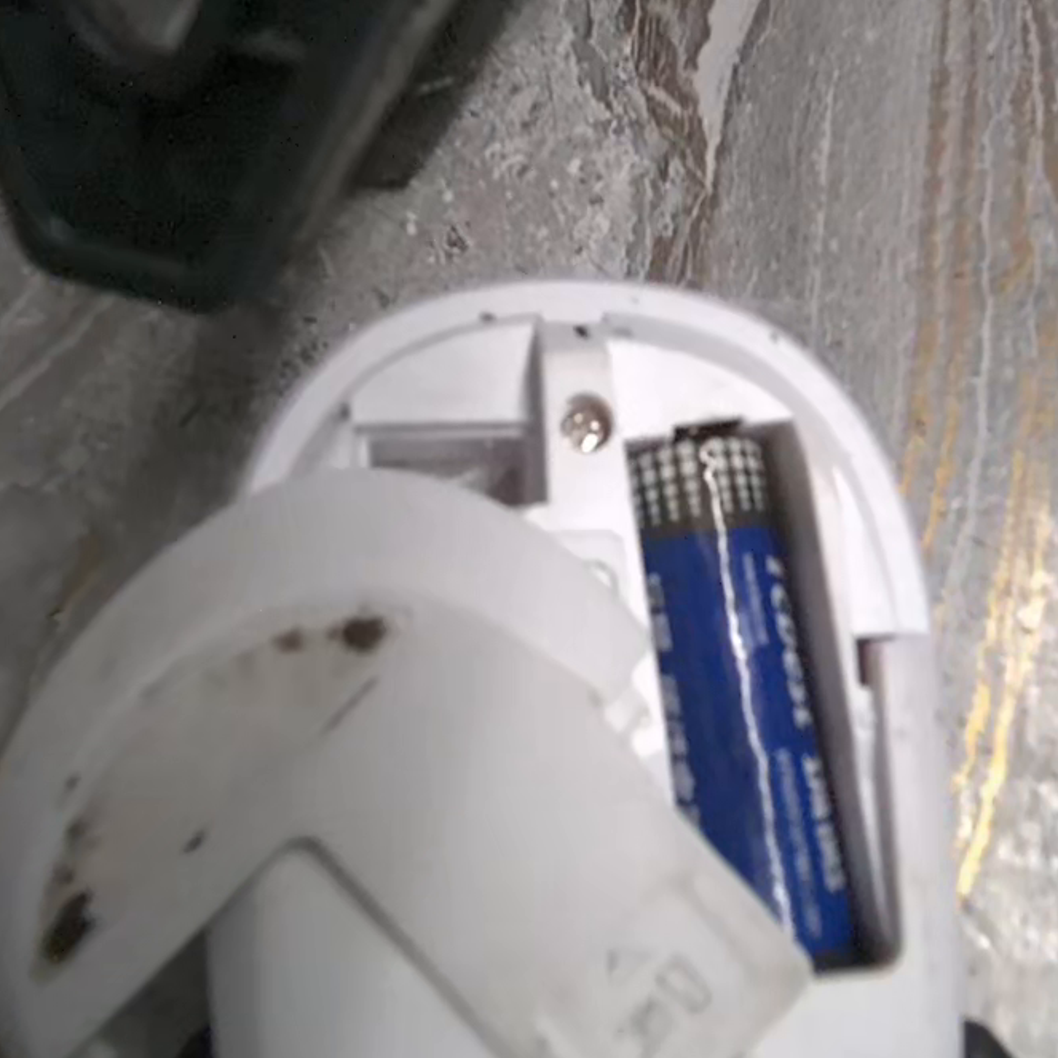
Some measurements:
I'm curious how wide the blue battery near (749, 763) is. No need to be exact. 12 millimeters
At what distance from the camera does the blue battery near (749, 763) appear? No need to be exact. 82 millimeters
